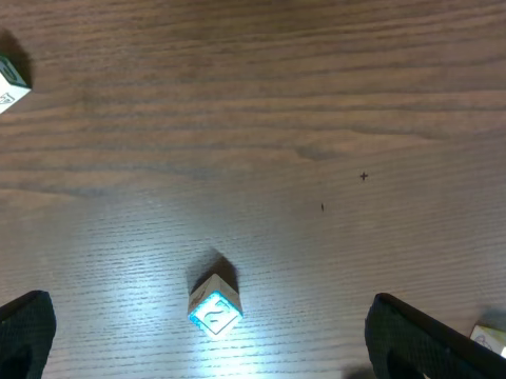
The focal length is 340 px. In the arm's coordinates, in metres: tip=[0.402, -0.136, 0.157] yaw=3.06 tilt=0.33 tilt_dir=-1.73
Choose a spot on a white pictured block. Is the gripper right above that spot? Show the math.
White pictured block: pixel (498, 341)
Where the gripper would land: (200, 205)
Gap right in the image ≈ 0.225 m
Gap up in the image ≈ -0.099 m
Image right, in the arm's axes = (cos(yaw), sin(yaw)) = (cos(3.06), sin(3.06)) = (-0.997, 0.082)
Image up, in the arm's axes = (-sin(yaw), cos(yaw)) = (-0.082, -0.997)
Move = gap right × image right + gap up × image up = 0.225 × (-0.997, 0.082) + (-0.099) × (-0.082, -0.997) = (-0.216, 0.117) m
Target = tip + move = (0.402, -0.136) + (-0.216, 0.117) = (0.186, -0.019) m
Length of the move = √((-0.216)² + 0.117²) = 0.246 m
Lined up (within 0.02 m)? 0.246 ≥ 0.02, so no
